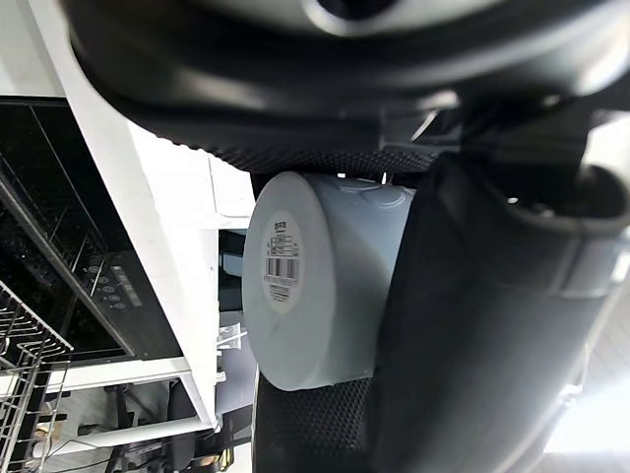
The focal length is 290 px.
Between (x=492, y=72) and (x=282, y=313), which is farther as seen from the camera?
(x=282, y=313)

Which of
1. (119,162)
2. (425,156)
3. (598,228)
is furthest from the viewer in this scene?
(119,162)

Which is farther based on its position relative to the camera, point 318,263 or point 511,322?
point 318,263

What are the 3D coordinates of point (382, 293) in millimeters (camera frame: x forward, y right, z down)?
(71, 13, 10)

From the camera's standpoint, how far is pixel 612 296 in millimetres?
47

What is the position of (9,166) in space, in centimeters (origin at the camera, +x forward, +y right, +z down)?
(29.1, -32.2, -8.6)

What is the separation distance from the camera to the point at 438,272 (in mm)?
53

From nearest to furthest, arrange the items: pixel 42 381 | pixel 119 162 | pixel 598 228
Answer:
pixel 598 228 < pixel 119 162 < pixel 42 381

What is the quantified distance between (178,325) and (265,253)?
1.641 ft

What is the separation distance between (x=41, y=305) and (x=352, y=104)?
64.0 centimetres

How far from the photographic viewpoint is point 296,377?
0.240 ft

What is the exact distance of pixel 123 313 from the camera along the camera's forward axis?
1.678 ft

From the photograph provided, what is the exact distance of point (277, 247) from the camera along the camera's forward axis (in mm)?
86

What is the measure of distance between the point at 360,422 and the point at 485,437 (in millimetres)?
30

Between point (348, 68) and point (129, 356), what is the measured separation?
770mm

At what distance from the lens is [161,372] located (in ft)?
2.384

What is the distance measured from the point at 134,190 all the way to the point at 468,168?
340 millimetres

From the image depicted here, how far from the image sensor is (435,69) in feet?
0.150

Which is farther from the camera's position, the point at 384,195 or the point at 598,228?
the point at 384,195

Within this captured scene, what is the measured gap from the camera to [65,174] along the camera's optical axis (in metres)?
0.312

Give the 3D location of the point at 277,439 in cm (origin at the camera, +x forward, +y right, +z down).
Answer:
(8.2, -1.4, 5.3)

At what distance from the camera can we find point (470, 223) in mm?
50

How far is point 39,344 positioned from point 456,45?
0.745 meters
